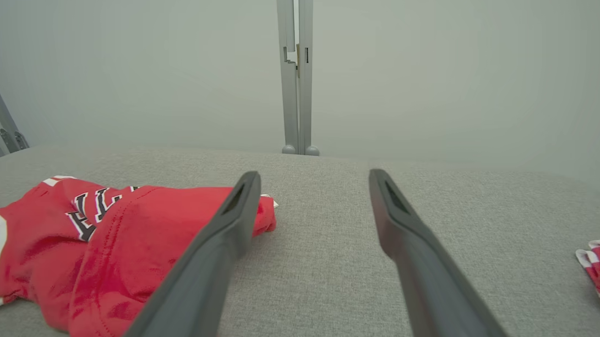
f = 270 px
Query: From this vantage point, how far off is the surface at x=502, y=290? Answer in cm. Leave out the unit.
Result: 23.3
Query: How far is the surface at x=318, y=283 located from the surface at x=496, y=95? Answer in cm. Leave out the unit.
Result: 63.9
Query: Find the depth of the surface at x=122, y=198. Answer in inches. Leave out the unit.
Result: 9.4
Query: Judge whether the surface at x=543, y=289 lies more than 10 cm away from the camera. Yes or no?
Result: Yes
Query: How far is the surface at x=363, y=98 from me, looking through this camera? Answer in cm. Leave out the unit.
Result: 66.9
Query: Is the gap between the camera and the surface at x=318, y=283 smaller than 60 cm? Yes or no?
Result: Yes
